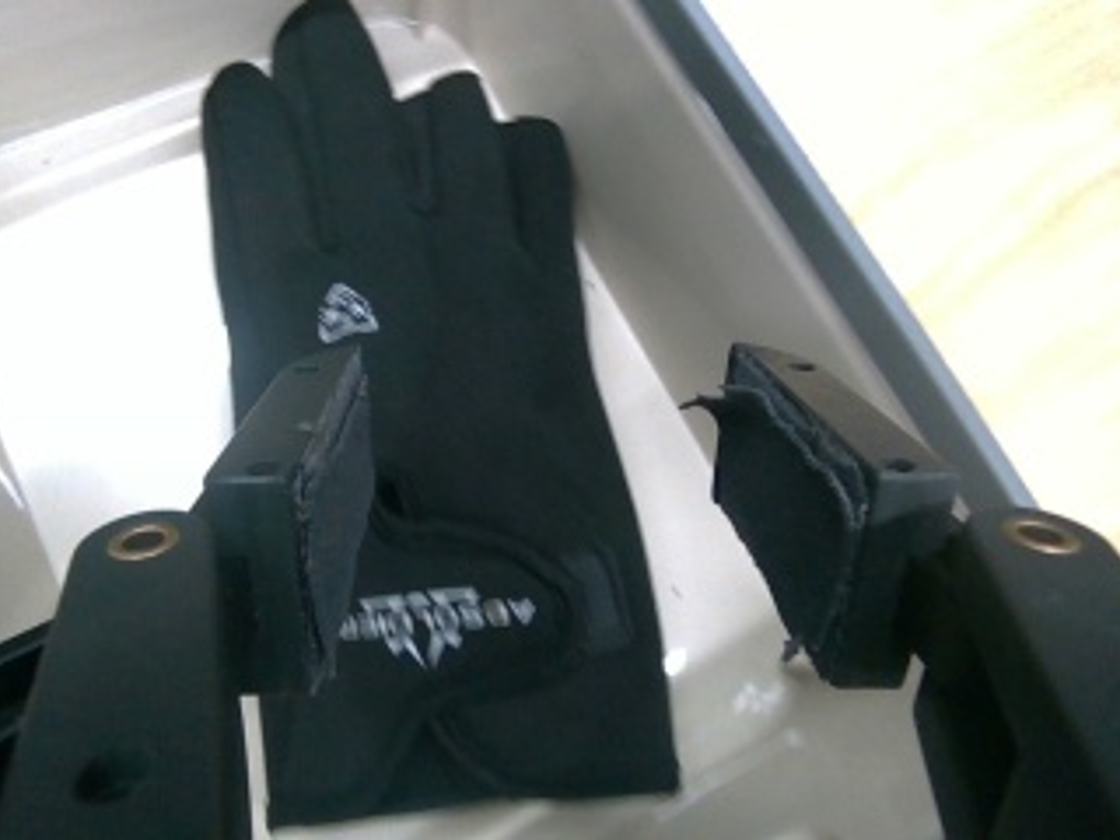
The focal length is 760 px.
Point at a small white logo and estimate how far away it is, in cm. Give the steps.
Location: (442, 614)
Edges: (437, 589), (437, 666)
Size in pixels = 666 - 589 = 77 px
Real size ≈ 1.7 cm
Depth = focal length × real size / size in pixels = 760 × 1.7 / 77 = 16.8 cm
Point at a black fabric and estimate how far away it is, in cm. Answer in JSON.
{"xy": [390, 201], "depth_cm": 20.0}
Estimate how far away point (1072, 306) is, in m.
0.259
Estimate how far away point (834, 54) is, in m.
0.276
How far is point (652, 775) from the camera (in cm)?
18.0
